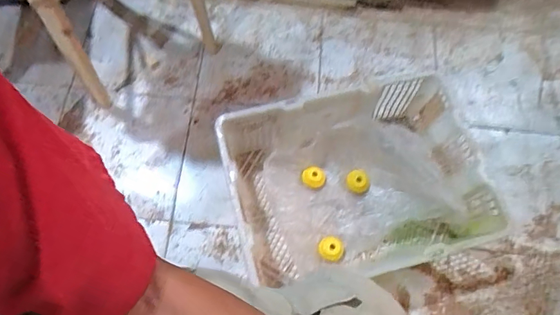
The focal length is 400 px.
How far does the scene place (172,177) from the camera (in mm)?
906

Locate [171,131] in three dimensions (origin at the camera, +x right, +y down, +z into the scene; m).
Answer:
(-0.258, -0.062, 0.954)

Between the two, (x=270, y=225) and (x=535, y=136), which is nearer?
(x=270, y=225)

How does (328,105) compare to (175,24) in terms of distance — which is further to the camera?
(175,24)

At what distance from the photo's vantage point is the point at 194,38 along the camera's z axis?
1.043 meters

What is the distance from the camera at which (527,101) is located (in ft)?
3.286

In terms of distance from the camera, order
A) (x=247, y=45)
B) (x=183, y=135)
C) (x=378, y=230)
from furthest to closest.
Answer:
(x=247, y=45)
(x=183, y=135)
(x=378, y=230)

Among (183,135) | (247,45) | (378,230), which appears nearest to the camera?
(378,230)

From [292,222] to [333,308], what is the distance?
0.525 metres

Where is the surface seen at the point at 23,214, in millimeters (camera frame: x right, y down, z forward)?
(-130, 29, 204)

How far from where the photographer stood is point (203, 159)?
36.38 inches

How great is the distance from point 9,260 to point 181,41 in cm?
92.1

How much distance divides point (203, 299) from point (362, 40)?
38.26 inches

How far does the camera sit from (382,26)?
3.600ft

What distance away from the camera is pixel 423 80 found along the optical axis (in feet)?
2.840

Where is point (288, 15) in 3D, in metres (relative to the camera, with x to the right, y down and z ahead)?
(0.022, -0.392, 1.103)

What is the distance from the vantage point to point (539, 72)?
1.021 meters

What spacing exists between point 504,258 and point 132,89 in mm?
947

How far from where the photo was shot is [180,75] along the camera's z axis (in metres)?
1.011

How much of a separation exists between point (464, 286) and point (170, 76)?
0.835 meters

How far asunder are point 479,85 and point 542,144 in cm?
20.6

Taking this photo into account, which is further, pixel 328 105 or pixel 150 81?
pixel 150 81

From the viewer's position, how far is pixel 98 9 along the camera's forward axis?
3.497 ft
